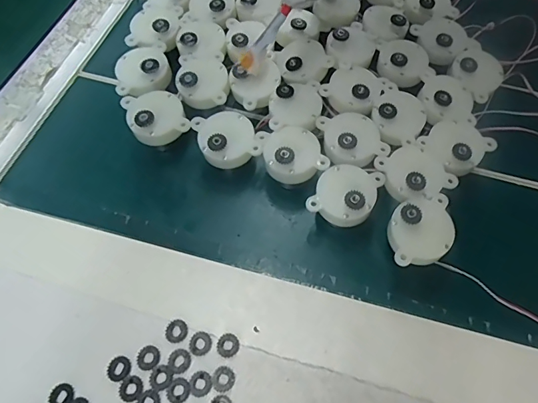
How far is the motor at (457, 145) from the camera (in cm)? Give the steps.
Edge pixels: (436, 123), (480, 164)
Actual span: about 3.6 cm
Span in the image = sqrt((480 - 436)^2 + (164 - 123)^2) = 60 px
Focal length: about 430 px
Distance = focal length * actual span / span in the image = 430 * 3.6 / 60 = 25.8 cm
